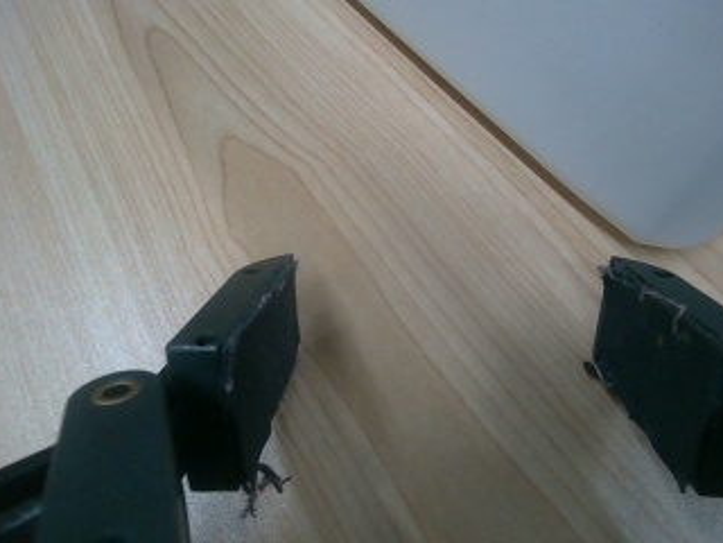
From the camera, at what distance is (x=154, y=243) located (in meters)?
0.12

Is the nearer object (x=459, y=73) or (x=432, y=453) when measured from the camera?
(x=432, y=453)

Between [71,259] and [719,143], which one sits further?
[71,259]

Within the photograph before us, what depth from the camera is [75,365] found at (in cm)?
11.0

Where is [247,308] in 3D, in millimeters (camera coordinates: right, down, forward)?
(-16, 5, 72)

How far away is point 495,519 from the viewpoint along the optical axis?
0.09 m

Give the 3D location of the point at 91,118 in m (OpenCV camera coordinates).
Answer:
(-0.077, -0.044, 0.147)

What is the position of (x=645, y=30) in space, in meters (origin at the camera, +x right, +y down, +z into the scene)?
(0.048, -0.041, 0.080)

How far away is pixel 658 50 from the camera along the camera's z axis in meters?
0.08

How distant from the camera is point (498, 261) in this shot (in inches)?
4.51

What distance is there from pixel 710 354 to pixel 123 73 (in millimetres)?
168

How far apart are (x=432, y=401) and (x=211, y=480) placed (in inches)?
1.86

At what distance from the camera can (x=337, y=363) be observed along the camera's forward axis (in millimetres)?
106

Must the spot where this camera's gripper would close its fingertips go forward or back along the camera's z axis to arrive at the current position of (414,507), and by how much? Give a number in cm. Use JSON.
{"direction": "back", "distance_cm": 2.1}

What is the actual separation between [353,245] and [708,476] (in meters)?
0.08

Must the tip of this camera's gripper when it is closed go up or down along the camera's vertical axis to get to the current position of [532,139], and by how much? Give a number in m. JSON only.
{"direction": "up", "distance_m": 0.039}

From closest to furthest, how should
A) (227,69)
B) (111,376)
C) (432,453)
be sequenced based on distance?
(111,376) < (432,453) < (227,69)

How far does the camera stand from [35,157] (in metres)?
0.14

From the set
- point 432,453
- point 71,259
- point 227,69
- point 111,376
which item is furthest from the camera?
point 227,69

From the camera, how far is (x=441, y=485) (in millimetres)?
92

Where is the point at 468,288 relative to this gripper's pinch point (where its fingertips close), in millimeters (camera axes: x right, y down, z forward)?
(7, -2, 0)

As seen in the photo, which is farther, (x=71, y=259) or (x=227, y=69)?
(x=227, y=69)

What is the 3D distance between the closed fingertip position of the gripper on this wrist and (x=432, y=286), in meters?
0.003

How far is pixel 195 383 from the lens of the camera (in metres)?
0.06

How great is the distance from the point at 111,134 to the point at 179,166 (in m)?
0.03

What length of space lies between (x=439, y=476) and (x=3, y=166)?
0.455ft
